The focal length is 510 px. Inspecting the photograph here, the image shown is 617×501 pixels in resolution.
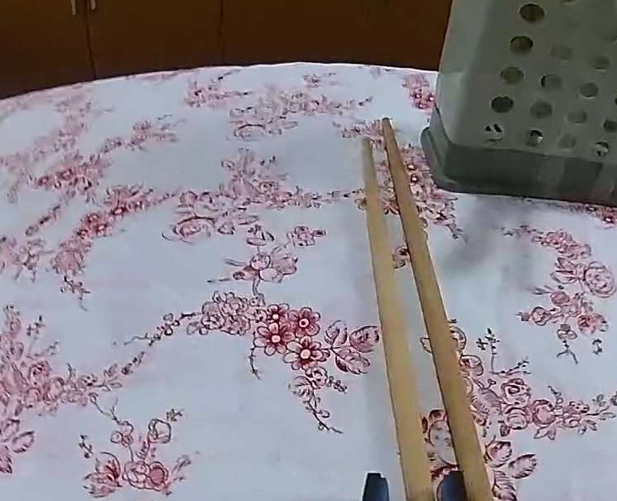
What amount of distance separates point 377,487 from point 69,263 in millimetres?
150

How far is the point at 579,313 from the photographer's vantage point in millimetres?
168

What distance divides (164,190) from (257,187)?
42 millimetres

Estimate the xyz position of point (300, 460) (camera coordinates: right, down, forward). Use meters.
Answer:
(-0.003, 0.055, 0.129)

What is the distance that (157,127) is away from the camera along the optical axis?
0.268 meters

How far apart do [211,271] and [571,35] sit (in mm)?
165

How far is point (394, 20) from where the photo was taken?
4.135 feet

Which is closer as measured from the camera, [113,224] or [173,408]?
[173,408]

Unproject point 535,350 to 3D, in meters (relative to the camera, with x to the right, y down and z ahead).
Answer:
(0.075, 0.032, 0.155)

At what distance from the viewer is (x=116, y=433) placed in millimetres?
135

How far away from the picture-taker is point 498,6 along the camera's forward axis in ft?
0.553

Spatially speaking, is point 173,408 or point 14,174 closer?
point 173,408

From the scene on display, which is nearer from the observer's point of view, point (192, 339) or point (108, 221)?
point (192, 339)

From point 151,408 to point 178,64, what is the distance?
136.3cm

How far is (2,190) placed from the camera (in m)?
0.236

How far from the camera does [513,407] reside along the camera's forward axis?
0.140 meters

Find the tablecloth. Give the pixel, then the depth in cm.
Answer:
(45, 319), 16.9 cm

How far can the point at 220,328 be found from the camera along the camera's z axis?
16.4 cm
